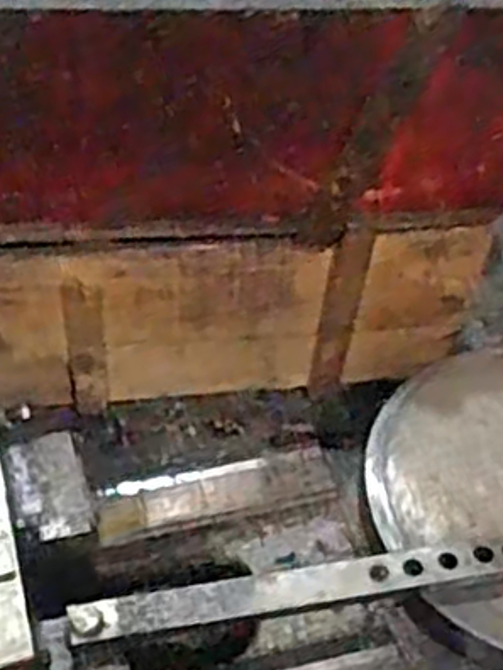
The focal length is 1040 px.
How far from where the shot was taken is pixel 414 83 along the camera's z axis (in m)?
0.56

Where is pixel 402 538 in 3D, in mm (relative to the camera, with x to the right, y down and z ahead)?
(77, 104, 533)

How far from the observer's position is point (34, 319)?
0.66 metres

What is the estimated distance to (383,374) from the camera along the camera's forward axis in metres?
0.76

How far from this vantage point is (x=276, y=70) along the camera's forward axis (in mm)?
548

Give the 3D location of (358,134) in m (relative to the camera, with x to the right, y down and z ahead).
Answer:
(0.059, -0.111, 0.583)

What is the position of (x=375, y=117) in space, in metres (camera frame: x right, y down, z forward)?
(0.068, -0.119, 0.576)

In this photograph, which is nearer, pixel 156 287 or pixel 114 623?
pixel 114 623

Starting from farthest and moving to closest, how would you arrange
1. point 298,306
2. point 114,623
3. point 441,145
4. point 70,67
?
point 298,306 > point 441,145 > point 70,67 > point 114,623

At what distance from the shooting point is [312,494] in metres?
0.57

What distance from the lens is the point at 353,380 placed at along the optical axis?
0.76 m

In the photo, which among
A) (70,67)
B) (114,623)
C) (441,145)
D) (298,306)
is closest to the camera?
(114,623)

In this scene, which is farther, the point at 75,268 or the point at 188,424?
the point at 188,424

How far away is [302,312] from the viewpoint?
695 mm

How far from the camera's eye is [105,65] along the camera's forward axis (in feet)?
1.78

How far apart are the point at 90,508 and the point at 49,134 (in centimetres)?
20.4

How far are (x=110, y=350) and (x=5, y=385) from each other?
0.253 ft

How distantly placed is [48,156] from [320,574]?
27.1cm

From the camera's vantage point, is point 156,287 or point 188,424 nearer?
point 156,287

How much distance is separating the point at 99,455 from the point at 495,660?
0.32 m

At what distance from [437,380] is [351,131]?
0.490 ft

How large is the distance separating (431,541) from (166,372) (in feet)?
0.83

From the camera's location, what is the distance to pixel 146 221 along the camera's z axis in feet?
2.04
